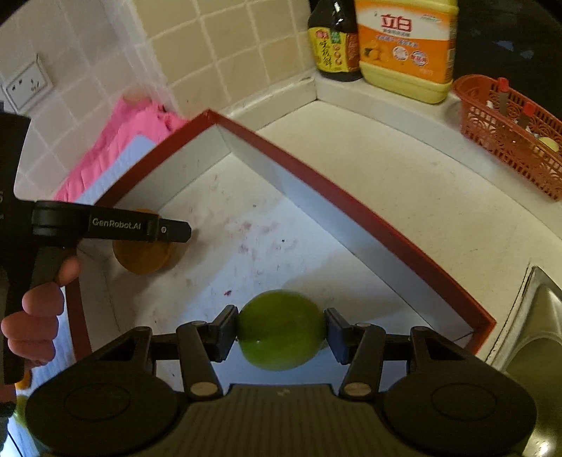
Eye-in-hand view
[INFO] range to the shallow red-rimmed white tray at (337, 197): 15.3 centimetres
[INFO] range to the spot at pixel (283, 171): 19.8 centimetres
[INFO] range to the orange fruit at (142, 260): 20.2 centimetres
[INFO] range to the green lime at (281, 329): 11.8 centimetres
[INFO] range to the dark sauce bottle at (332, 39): 30.3 centimetres
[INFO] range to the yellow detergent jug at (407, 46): 24.2 centimetres
